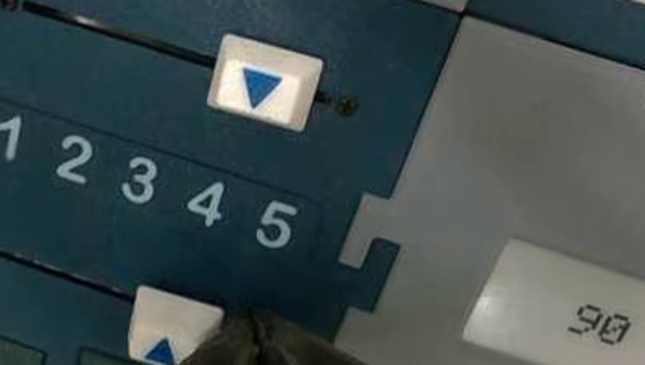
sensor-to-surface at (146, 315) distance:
13.8 cm
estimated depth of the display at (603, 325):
14.9 cm
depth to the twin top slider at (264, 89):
12.1 cm
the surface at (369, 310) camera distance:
14.9 cm
